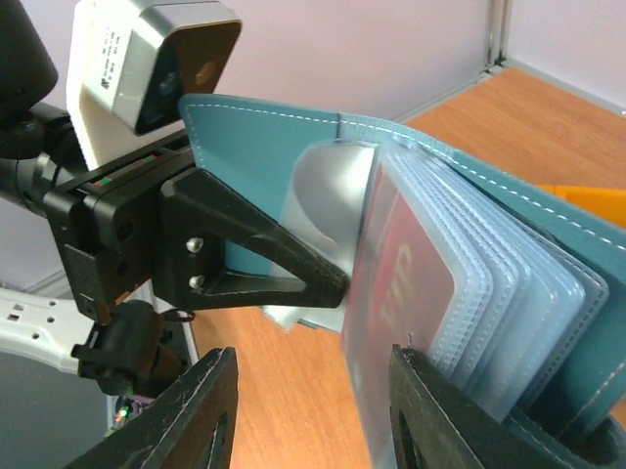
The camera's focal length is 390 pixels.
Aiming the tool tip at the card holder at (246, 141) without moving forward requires 24 millimetres to the left and 42 millimetres up.
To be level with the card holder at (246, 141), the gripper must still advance 65 millimetres.
